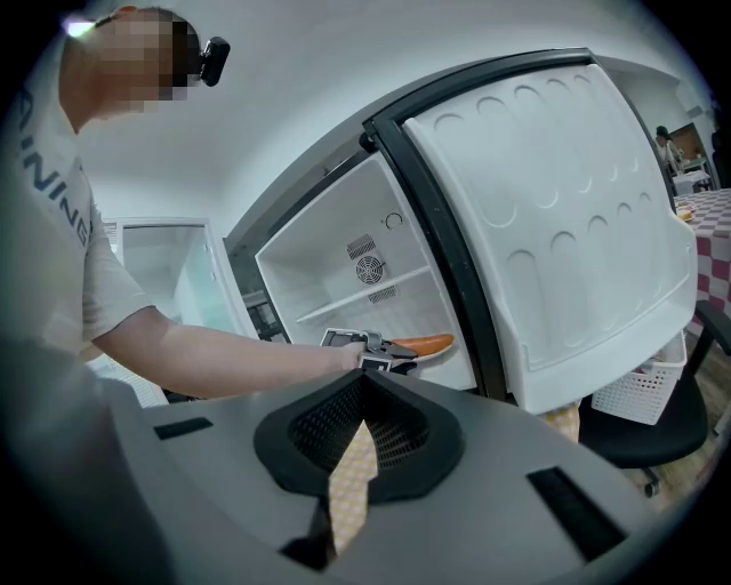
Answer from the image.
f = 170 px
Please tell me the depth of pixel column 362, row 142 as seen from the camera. Looks like 7.5 in.
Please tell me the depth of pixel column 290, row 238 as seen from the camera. Looks like 13.5 in.
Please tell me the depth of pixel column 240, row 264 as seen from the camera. Looks like 130.6 in.
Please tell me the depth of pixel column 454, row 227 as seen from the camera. Looks like 6.2 in.
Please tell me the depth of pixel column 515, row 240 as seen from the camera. Looks like 5.5 in.
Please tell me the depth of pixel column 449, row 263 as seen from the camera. Looks like 6.6 in.
